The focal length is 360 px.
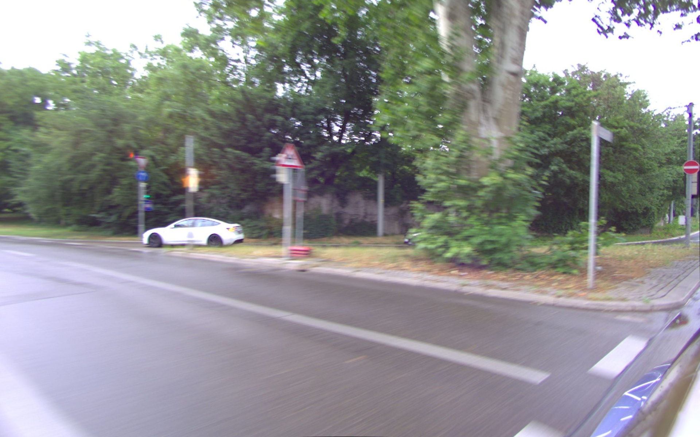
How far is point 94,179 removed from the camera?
21328 millimetres

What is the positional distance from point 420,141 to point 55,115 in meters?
23.2

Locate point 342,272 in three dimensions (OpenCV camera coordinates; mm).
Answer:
(-66, 1402, 9092)

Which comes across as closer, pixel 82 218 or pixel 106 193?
pixel 106 193

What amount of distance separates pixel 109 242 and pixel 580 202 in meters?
27.7

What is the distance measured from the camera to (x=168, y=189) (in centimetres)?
2383

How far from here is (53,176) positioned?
908 inches

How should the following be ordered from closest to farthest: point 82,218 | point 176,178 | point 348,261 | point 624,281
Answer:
point 624,281, point 348,261, point 176,178, point 82,218

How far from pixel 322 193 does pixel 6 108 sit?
33.9m

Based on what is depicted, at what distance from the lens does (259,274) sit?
909 cm

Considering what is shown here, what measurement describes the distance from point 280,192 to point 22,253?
11.0 meters

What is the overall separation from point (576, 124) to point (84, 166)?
3004 centimetres

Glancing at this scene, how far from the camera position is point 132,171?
851 inches

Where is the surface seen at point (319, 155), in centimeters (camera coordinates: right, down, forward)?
(-140, -307, 1971)

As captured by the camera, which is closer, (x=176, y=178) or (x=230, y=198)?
(x=230, y=198)

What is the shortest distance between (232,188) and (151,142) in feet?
23.1

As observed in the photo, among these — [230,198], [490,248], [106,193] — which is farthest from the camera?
[106,193]

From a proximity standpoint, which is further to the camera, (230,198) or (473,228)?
(230,198)

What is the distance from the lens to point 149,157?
75.6 ft

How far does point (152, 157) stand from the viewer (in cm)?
2343

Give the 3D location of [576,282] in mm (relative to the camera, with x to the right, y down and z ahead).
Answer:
(4522, 1289, 7082)

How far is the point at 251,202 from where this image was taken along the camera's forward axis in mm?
21990

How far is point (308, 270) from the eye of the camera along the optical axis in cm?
978
